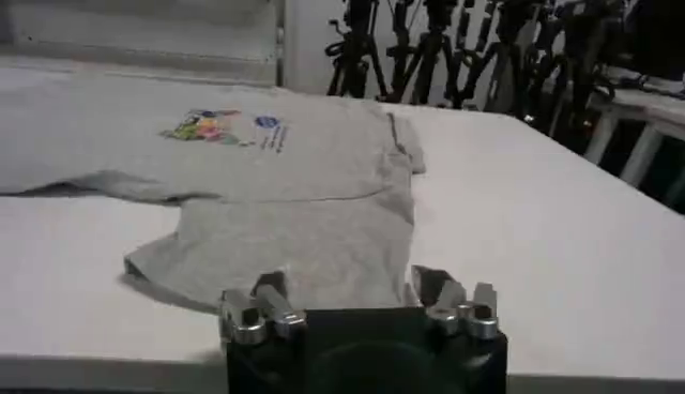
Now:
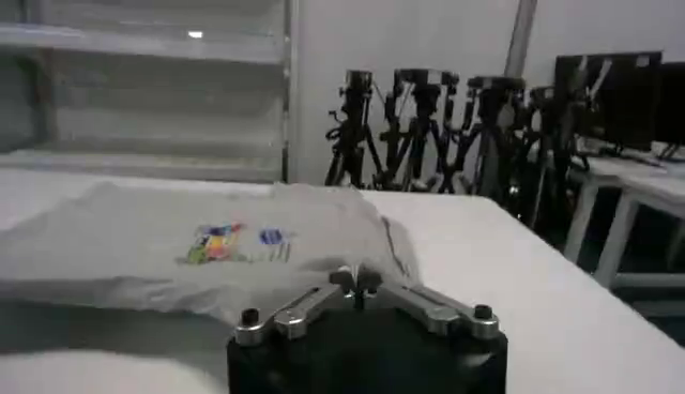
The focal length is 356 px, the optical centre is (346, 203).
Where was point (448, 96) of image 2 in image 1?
[465, 9]
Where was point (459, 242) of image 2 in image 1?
[485, 156]
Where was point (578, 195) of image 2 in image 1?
[595, 127]
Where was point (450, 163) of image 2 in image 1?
[459, 88]
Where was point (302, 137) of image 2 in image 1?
[298, 54]
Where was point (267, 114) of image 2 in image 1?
[260, 22]
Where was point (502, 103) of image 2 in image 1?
[525, 19]
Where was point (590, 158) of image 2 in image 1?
[613, 87]
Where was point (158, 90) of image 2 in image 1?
out of view
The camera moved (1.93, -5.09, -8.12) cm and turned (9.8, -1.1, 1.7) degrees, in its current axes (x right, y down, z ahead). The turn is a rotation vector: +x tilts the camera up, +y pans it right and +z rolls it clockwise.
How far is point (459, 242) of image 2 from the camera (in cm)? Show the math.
Same point in image 1: (485, 156)
Lens distortion: small
With the camera's turn undone = (485, 156) rotated by (-9.8, 1.1, -1.7) degrees = (491, 213)
Disparity in x = 491 - 459 = 32 px
Pixels from centre = 491 - 346 = 145 px
Depth = (focal length · move right - pixels from centre · move ahead) / disparity = (356 · 1.93 - 145 · (-8.12)) / 32 = (687.08 - (-1177.4)) / 32 = 1864.48 / 32 = 58.3 cm
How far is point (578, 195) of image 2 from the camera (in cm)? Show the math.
Same point in image 1: (595, 127)
Lens distortion: small
With the camera's turn undone = (595, 127) rotated by (-9.8, 1.1, -1.7) degrees = (598, 181)
Disparity in x = 598 - 578 = 20 px
Pixels from centre = 598 - 346 = 252 px
Depth = (focal length · move right - pixels from centre · move ahead) / disparity = (356 · 1.93 - 252 · (-8.12)) / 20 = (687.08 - (-2046.24)) / 20 = 2733.32 / 20 = 136.7 cm
